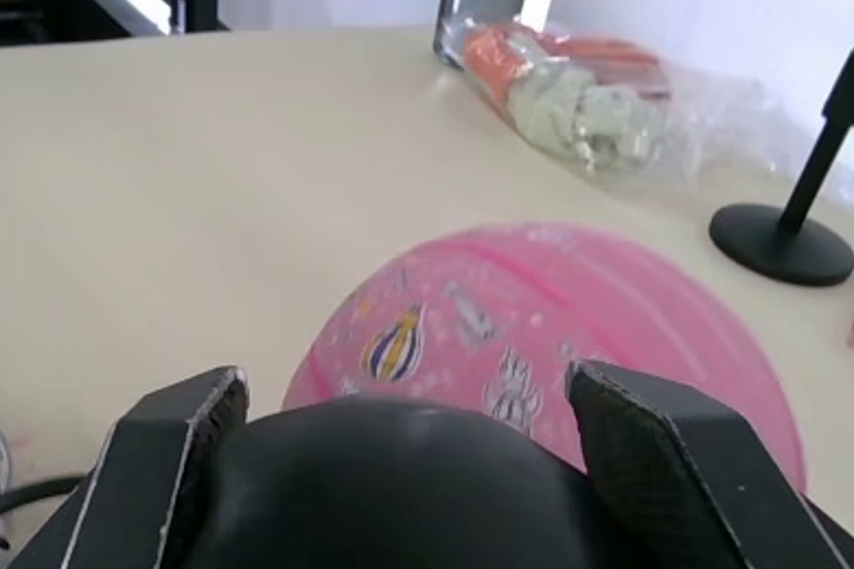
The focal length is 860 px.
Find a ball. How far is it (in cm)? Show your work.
Position in the image: (478, 318)
Endpoints: (346, 299), (779, 387)
Size in pixels = sqrt((779 - 346)^2 + (387 - 299)^2) = 442 px
True size ≈ 14.0 cm
Distance = focal length * true size / size in pixels = 860 * 14.0 / 442 = 27.2 cm
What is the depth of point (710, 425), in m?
0.072
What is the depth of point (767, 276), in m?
0.615
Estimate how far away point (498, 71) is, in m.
0.769
